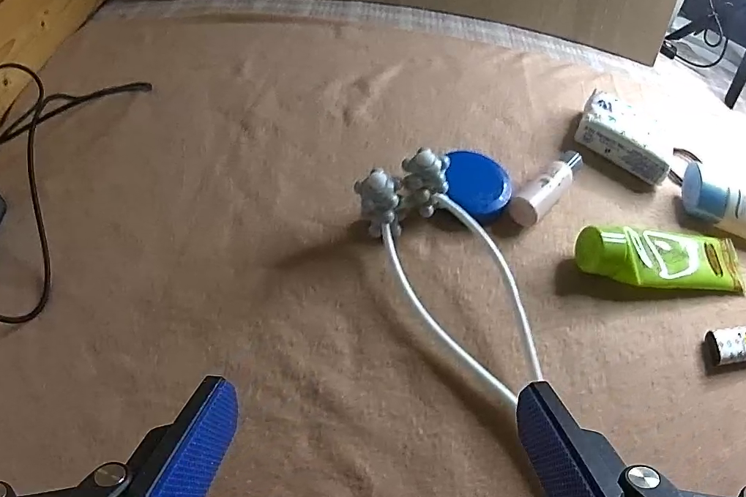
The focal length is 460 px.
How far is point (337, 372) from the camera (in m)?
0.214
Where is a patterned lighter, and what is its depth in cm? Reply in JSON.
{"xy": [744, 344], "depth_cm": 22.4}
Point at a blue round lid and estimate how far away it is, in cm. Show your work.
Pixel: (476, 194)
Endpoints: (442, 155), (506, 207)
Span in the image = √((506 - 442)² + (207 - 155)²) = 82 px
True span ≈ 5.1 cm
Distance = focal length · true span / span in the image = 460 · 5.1 / 82 = 28.6 cm
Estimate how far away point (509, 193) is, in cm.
26.5
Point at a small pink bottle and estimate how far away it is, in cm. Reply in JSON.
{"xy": [543, 197], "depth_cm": 26.0}
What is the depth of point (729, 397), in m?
0.216
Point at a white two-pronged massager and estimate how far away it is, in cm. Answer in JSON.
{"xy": [378, 195], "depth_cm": 22.1}
